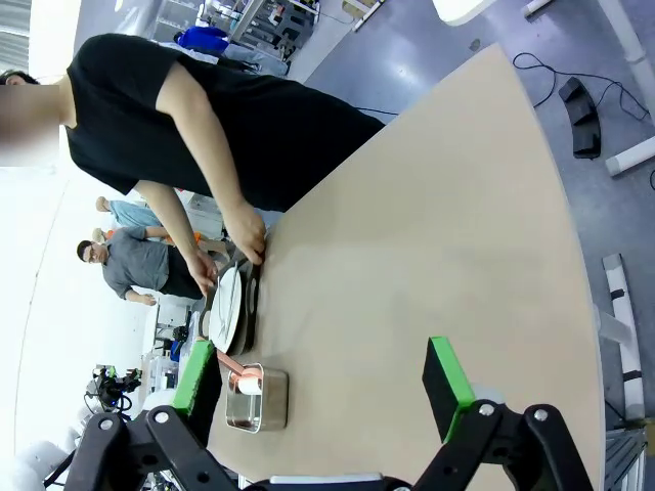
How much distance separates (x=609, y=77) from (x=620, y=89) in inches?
2.97

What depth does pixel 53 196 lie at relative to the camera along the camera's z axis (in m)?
3.727

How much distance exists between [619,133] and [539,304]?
1089mm

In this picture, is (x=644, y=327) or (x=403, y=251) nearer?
(x=403, y=251)

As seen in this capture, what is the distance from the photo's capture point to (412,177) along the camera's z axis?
49.5 centimetres

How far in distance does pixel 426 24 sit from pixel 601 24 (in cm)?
126.0

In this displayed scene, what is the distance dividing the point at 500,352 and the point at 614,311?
86.1cm

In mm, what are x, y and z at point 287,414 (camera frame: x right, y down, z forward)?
(-73, 290, 611)

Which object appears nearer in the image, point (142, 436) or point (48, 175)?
point (142, 436)

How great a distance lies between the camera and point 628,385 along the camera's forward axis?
74.0 cm

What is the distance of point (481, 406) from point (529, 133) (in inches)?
13.75

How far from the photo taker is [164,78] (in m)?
0.609

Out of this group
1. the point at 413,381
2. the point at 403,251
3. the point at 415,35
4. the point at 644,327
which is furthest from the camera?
the point at 415,35

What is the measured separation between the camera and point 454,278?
39.3 centimetres

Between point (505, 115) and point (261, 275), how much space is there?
64.2 cm

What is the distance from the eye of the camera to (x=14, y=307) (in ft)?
10.567

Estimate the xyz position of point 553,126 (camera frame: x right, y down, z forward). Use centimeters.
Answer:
(85.2, -47.4, 116.8)

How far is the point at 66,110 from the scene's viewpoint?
0.639 metres

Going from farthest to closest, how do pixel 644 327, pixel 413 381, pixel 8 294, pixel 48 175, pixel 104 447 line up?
pixel 48 175 > pixel 8 294 > pixel 644 327 > pixel 413 381 > pixel 104 447

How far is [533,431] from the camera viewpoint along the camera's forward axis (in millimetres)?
81

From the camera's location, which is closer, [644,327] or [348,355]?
[348,355]

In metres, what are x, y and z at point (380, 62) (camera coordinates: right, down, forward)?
(0.365, -1.331, 2.369)

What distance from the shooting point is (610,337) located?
2.328 feet
